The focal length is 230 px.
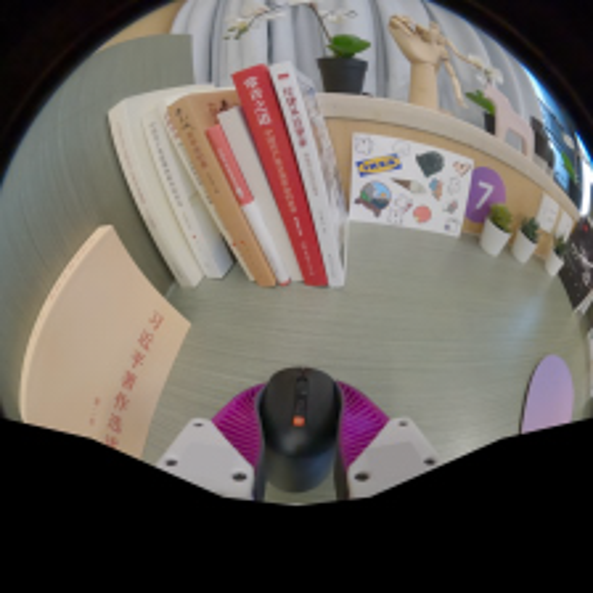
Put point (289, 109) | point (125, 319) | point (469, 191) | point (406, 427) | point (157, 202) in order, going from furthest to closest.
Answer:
point (469, 191), point (157, 202), point (125, 319), point (289, 109), point (406, 427)

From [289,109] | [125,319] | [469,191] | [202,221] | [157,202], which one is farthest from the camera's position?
[469,191]

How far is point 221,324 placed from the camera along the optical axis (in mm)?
253

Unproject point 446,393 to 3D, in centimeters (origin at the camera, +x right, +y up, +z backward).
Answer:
(14.8, -9.7, -17.9)

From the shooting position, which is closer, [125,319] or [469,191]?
[125,319]

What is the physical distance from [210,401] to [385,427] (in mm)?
168

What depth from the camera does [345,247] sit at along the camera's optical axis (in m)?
0.302

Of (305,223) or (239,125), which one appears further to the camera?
(305,223)

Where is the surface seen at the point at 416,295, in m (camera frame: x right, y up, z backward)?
(0.148, 0.001, -0.260)

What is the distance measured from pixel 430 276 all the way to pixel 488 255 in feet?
0.570

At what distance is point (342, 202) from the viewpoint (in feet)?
1.014

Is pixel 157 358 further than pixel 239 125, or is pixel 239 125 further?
pixel 157 358

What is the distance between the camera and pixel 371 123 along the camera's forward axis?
25.4 centimetres

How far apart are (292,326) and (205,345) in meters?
0.098

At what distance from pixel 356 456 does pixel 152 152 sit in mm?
285

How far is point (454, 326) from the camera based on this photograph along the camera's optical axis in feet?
0.741

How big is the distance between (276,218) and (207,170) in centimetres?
8.1

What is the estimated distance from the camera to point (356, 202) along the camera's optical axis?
0.345 meters

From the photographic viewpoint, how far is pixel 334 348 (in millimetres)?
226

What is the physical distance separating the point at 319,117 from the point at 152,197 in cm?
20.8

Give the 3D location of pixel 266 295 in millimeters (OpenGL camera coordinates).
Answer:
(-37, 1, -276)

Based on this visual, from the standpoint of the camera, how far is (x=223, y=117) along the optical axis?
141 millimetres

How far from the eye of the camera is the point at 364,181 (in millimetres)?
319
